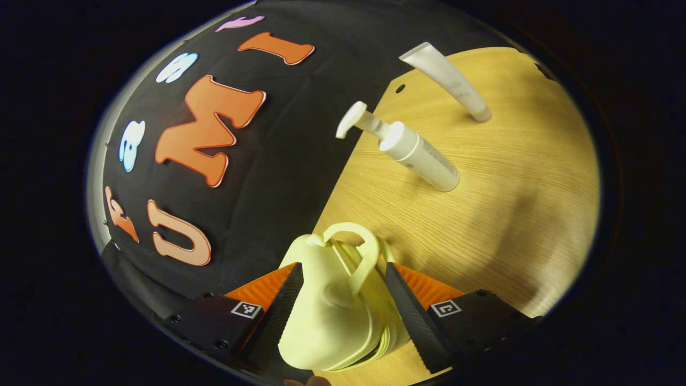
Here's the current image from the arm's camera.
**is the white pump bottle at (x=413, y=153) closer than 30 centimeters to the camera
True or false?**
True.

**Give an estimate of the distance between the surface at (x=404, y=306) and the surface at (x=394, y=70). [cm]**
97.2 centimeters.

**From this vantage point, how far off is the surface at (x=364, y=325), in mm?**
138 millimeters.

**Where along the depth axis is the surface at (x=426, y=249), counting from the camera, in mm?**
235 millimeters.

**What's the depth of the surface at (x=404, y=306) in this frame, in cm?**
8.5 centimeters.

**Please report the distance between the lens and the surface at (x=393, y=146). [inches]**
7.0 inches.

